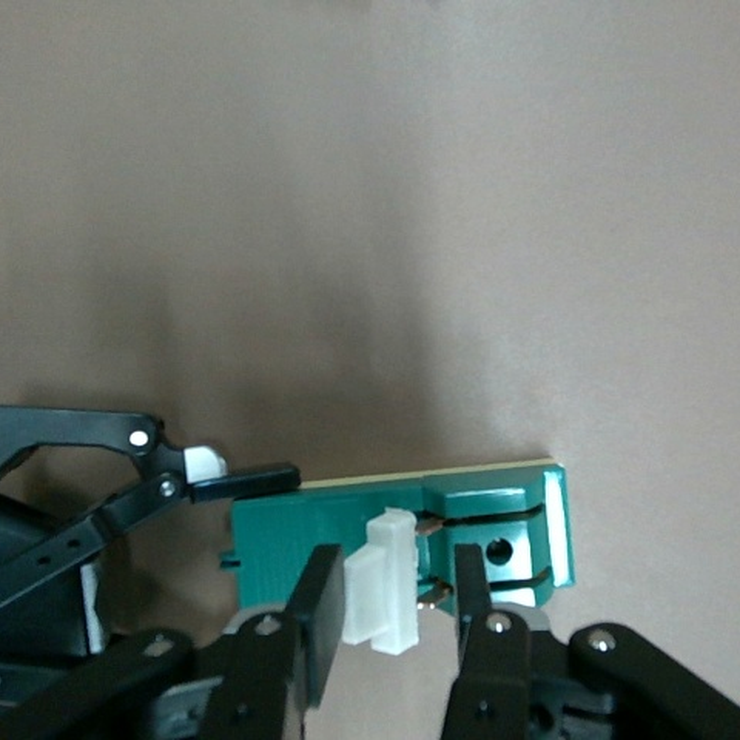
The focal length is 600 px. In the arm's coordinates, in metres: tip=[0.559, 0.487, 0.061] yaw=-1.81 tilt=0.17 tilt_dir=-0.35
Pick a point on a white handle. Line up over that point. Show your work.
White handle: at (378, 594)
Going straight down, the gripper lands at: (397, 585)
Error right in the picture: about -0.005 m
Error up in the picture: about -0.001 m
Picture right, in the arm's axes = (cos(yaw), sin(yaw)) = (cos(-1.81), sin(-1.81)) = (-0.237, -0.972)
Picture up, in the arm's axes = (-sin(yaw), cos(yaw)) = (0.972, -0.237)
Move = error right * picture right + error up * picture up = -0.005 * (-0.237, -0.972) + (-0.001) * (0.972, -0.237) = (0.000, 0.005) m
Target = tip + move = (0.559, 0.487) + (0.000, 0.005) = (0.559, 0.492) m
Length of the move = sqrt(0.000^2 + 0.005^2) = 0.005 m
Lined up before the move (within 0.02 m)? 0.005 < 0.02, so yes
